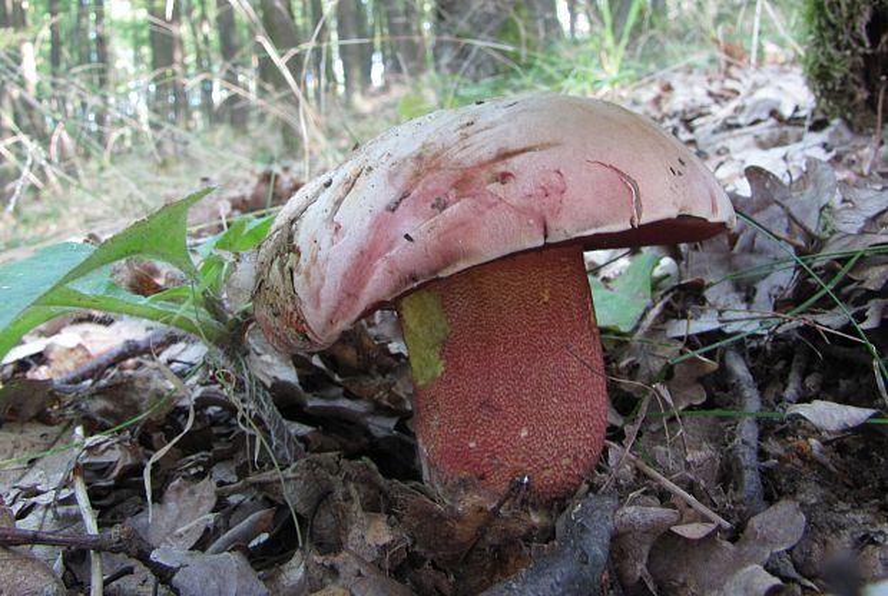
Give me the width of the mushroom base at (507, 377), please. Measure in cm.
Answer:
Around 6.3 centimetres.
The green leaf at (149, 241) or the mushroom cap at (473, 205): which one is farther away from the camera?
Answer:
The green leaf.
open gripper how much for the twig at (746, 433) in cm?
Answer:
Around 0.7 centimetres.
What's the physical length of the mushroom cap at (473, 205) in cm?
Answer:
Around 12.9 centimetres.
Report the depth value at the twig at (746, 433). Measure in cm.
Answer:
Around 33.5 centimetres.
